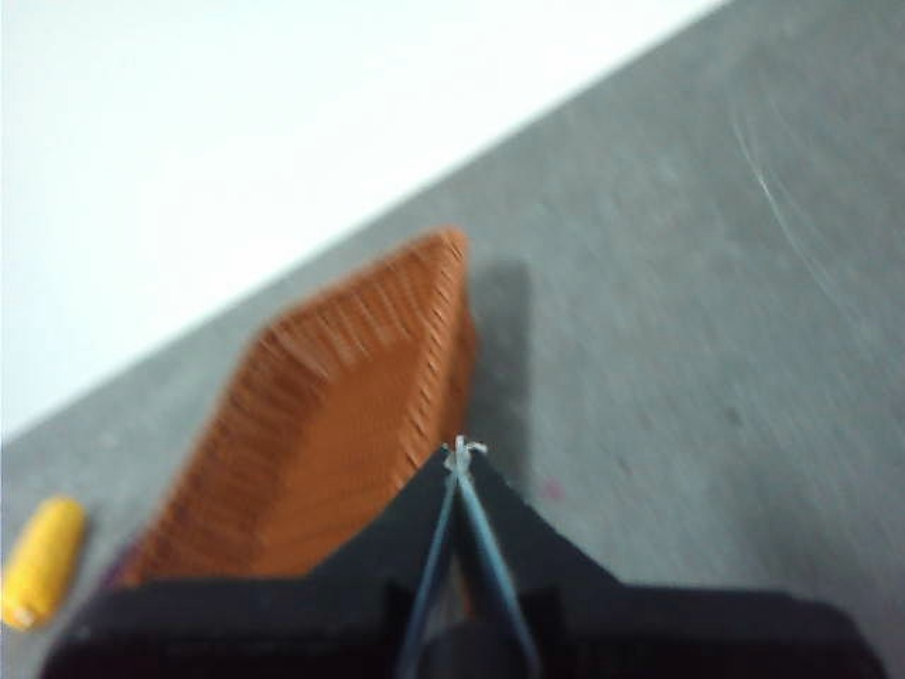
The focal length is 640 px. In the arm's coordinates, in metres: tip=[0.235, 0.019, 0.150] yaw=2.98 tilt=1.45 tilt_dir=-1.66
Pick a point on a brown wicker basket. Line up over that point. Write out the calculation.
Brown wicker basket: at (328, 426)
Going straight down, the gripper lands: below the picture
Error right in the picture ≈ -0.172 m
Error up in the picture ≈ 0.262 m
Picture right, in the arm's axes = (cos(yaw), sin(yaw)) = (cos(2.98), sin(2.98)) = (-0.987, 0.161)
Picture up, in the arm's axes = (-sin(yaw), cos(yaw)) = (-0.161, -0.987)
Move = error right × picture right + error up × picture up = -0.172 × (-0.987, 0.161) + 0.262 × (-0.161, -0.987) = (0.128, -0.286) m
New position = tip + move = (0.235, 0.019) + (0.128, -0.286) = (0.363, -0.267) m
Distance to move = √(0.128² + (-0.286)²) = 0.313 m
Already lined up (within 0.02 m)? 0.313 ≥ 0.02, so no
